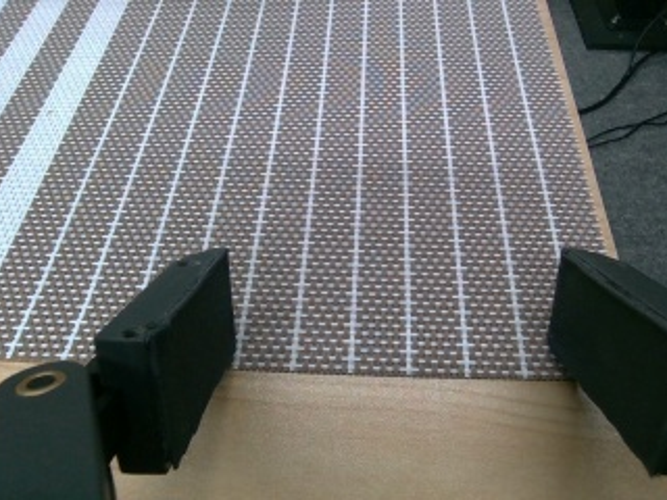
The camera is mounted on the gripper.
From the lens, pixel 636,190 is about 93.2 centimetres away.
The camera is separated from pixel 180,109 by 17.8 centimetres.
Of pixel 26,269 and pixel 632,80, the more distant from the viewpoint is pixel 632,80.
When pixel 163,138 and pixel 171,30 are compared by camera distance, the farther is pixel 171,30.
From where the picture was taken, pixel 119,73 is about 19.0 centimetres away.
